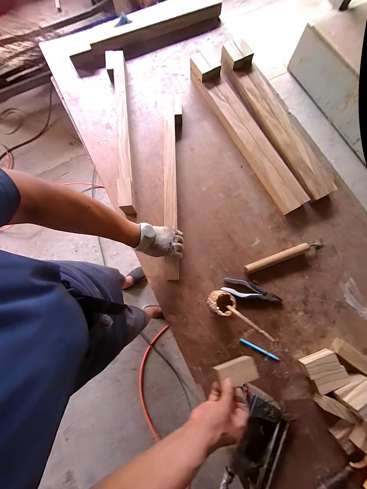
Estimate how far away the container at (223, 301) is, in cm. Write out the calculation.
Edges: (207, 303), (236, 303)
Real size across the view ≈ 9.0 cm
Apparent size = 236 - 207 = 29 px
Focal length ≈ 170 px
Depth = focal length * real size / apparent size = 170 * 9.0 / 29 = 52.8 cm
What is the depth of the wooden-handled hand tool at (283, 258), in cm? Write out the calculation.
Edges: (244, 270), (322, 242)
Real size across the view ≈ 28.3 cm
Apparent size = sqrt((322 - 244)^2 + (270 - 242)^2) = 83 px
Depth = focal length * real size / apparent size = 170 * 28.3 / 83 = 58.0 cm
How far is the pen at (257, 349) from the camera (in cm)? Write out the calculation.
Edges: (239, 339), (279, 360)
Real size across the view ≈ 14.3 cm
Apparent size = sqrt((279 - 239)^2 + (360 - 339)^2) = 45 px
Depth = focal length * real size / apparent size = 170 * 14.3 / 45 = 54.0 cm
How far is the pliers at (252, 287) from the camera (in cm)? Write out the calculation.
Edges: (222, 287), (282, 300)
Real size across the view ≈ 20.7 cm
Apparent size = sqrt((282 - 222)^2 + (300 - 287)^2) = 61 px
Depth = focal length * real size / apparent size = 170 * 20.7 / 61 = 57.7 cm
